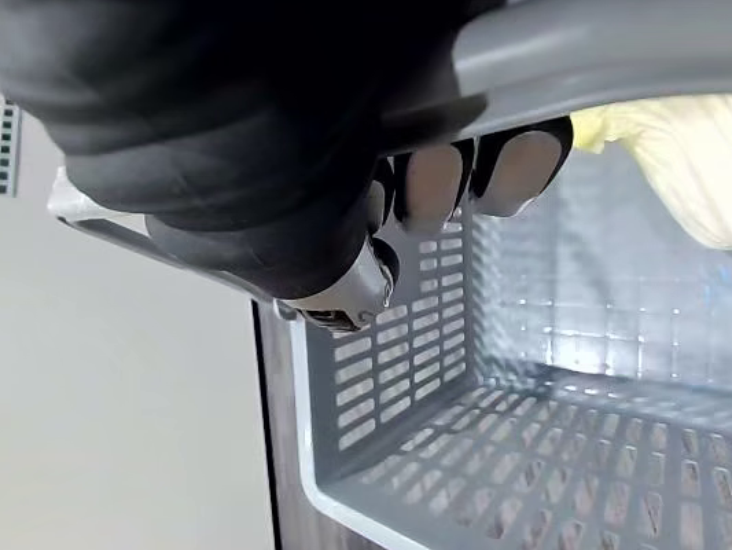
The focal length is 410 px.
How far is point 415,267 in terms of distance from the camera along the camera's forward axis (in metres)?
0.32

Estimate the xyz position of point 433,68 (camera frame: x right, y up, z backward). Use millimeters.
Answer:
(10, 31, -63)

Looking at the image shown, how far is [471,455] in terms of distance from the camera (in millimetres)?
287

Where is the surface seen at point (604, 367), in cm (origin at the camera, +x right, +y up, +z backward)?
(17.5, -6.8, -31.0)

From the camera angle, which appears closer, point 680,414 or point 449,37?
point 449,37

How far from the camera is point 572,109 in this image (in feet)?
0.22

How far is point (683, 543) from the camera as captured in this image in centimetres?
20.2

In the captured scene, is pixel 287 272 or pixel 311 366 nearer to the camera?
pixel 287 272

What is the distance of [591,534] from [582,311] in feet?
0.51

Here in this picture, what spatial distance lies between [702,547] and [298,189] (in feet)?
0.85

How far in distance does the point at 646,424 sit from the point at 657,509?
2.69 inches

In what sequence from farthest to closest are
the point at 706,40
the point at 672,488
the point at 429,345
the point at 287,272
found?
the point at 429,345 → the point at 672,488 → the point at 287,272 → the point at 706,40

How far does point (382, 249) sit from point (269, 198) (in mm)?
66

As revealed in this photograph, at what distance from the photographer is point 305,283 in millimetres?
86

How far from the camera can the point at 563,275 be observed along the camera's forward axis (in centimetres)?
32.8

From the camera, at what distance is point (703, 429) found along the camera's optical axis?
265 millimetres

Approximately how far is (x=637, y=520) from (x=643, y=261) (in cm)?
16.5

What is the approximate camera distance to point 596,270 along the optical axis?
0.32m

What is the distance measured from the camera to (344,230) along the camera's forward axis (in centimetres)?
7.7

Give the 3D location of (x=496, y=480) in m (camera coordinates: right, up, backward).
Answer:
(0.081, -0.128, -0.261)

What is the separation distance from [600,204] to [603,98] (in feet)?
0.90

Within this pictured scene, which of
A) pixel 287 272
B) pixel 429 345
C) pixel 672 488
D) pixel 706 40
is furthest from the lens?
pixel 429 345

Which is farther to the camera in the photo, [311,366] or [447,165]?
[311,366]
